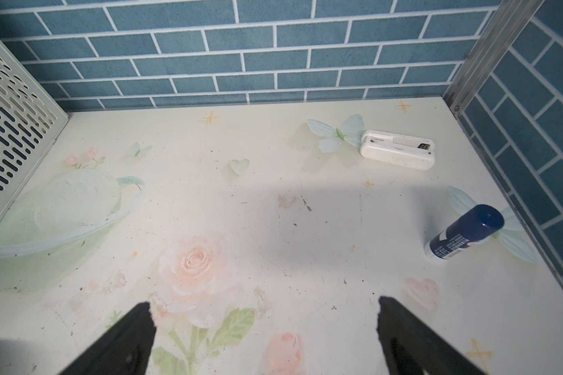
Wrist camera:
- tool tip to the blue tube @ [463, 233] along axis: 129 millimetres
- gripper advance to level with the white flat case @ [396, 149]: 280 millimetres
- the white flat case @ [396, 149] left/right of gripper: right
- the blue tube @ [463, 233] horizontal side vs hand: right
